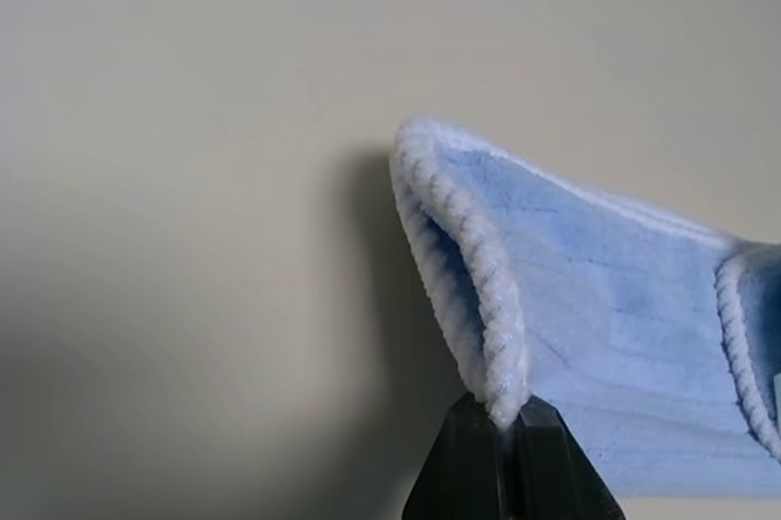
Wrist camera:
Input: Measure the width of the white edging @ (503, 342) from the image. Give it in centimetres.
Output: 1.8 cm
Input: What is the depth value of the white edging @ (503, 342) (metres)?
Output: 0.111 m
